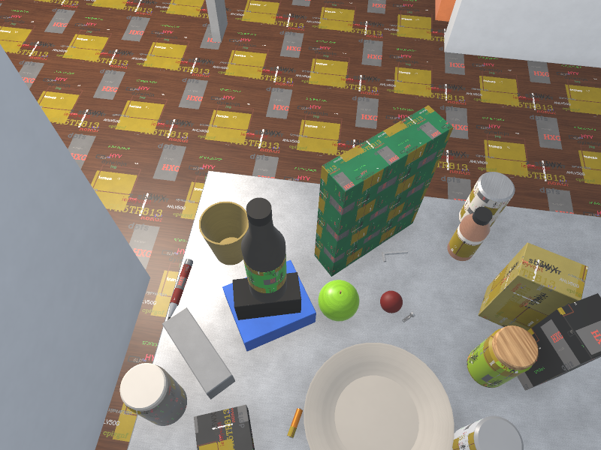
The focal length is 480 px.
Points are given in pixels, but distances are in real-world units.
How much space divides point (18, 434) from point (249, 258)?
73.7cm

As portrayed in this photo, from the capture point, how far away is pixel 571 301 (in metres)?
0.694

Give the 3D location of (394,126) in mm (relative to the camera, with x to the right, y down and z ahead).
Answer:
(140, -146, 706)

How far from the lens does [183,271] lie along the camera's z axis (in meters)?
0.877

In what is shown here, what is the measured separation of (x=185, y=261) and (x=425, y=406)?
1.604ft

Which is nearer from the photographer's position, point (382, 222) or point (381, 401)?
point (381, 401)

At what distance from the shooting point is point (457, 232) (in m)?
0.868

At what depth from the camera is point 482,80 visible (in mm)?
2124

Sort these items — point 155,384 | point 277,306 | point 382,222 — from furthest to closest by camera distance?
point 382,222
point 277,306
point 155,384

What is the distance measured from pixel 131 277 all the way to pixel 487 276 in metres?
1.043

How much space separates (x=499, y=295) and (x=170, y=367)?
558 mm

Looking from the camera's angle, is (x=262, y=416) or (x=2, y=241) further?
(x=2, y=241)

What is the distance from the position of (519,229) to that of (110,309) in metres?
1.074

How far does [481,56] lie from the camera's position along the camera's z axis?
220.3 centimetres

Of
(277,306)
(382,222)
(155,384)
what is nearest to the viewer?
(155,384)

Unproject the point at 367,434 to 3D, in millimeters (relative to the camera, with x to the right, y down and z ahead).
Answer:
(106, 331, 751)

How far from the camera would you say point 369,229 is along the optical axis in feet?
2.702

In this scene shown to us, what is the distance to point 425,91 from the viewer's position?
6.848ft

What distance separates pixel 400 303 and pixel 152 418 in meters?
0.439

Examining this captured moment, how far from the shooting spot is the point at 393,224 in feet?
2.889

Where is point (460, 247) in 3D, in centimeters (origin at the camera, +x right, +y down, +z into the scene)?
(29.5, 4.2, 87.5)

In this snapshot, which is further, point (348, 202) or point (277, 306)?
point (277, 306)

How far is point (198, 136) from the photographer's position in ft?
6.374
